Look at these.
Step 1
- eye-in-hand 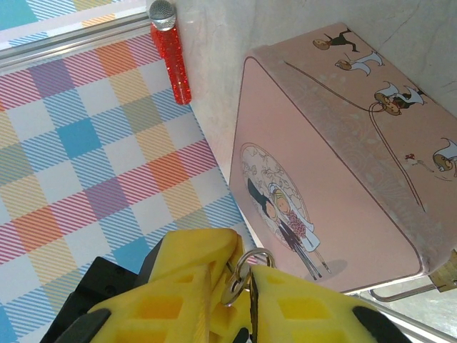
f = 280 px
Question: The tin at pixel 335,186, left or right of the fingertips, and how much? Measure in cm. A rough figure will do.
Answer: 7 cm right

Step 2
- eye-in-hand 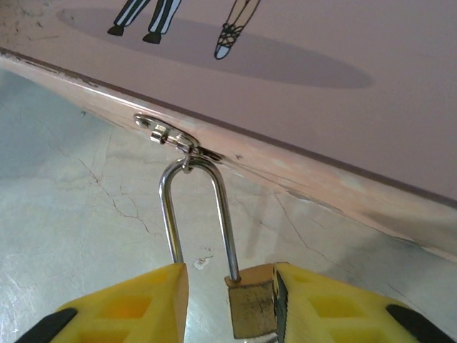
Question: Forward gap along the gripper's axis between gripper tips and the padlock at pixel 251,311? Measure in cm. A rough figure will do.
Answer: 1 cm

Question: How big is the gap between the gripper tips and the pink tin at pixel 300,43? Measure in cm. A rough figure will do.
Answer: 7 cm

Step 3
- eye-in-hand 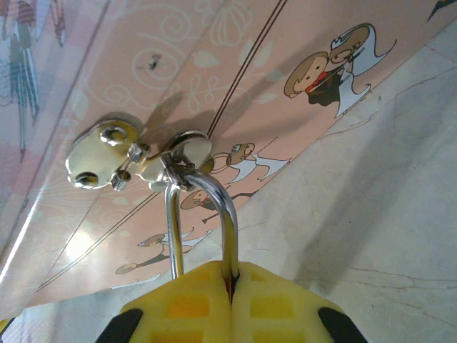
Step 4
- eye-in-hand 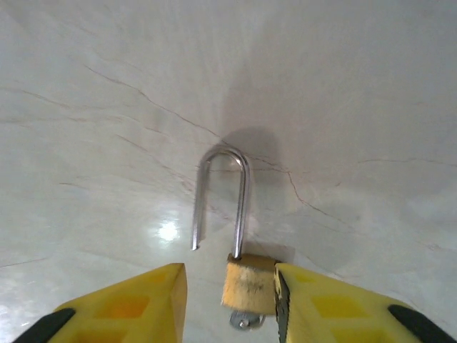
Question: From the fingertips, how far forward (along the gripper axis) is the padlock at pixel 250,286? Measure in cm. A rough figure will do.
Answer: 3 cm

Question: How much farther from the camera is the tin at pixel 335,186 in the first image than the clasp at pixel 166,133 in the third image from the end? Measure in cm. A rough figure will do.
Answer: 9 cm

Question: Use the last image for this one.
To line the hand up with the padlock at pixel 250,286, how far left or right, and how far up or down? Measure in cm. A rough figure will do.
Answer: 1 cm right and 4 cm down

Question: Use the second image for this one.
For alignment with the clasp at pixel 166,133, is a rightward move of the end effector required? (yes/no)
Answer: No

